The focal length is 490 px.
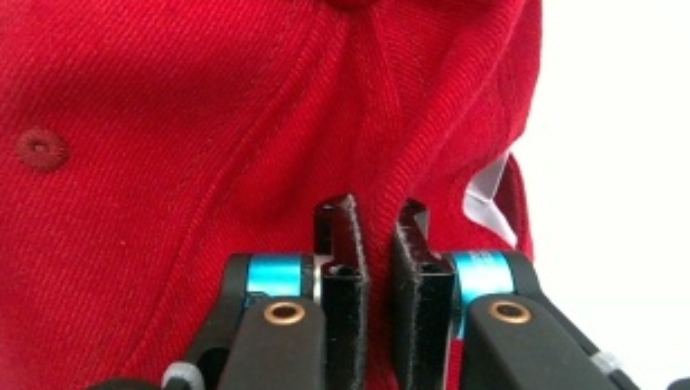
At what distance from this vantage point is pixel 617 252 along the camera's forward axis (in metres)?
0.181

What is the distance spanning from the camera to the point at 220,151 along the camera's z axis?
0.107m

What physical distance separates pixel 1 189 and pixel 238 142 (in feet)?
0.157

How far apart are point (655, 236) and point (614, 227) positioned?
0.045 feet

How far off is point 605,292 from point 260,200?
0.425 feet

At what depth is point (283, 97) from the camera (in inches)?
4.37

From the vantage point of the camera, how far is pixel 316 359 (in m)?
0.060

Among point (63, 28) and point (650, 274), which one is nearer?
point (63, 28)

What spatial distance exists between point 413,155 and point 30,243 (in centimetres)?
7.9

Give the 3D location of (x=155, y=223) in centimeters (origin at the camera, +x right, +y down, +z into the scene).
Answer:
(-4.0, 0.6, 10.0)

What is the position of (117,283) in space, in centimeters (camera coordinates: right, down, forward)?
(-4.7, 1.8, 9.7)

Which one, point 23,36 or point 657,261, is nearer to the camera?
point 23,36

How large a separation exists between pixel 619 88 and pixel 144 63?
0.221 m

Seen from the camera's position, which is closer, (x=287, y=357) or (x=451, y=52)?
(x=287, y=357)

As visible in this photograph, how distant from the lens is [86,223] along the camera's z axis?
9.4 centimetres

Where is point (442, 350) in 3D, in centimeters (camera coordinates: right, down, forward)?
(1.7, 2.7, 8.4)

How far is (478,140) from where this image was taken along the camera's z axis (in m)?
0.145

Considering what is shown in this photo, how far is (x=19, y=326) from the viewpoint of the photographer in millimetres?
94

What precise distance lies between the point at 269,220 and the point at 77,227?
0.135ft

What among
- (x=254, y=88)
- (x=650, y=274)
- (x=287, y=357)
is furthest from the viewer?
(x=650, y=274)

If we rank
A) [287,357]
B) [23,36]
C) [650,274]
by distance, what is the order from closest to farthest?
[287,357] < [23,36] < [650,274]

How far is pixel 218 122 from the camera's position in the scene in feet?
0.348

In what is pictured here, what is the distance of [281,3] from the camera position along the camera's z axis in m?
0.104
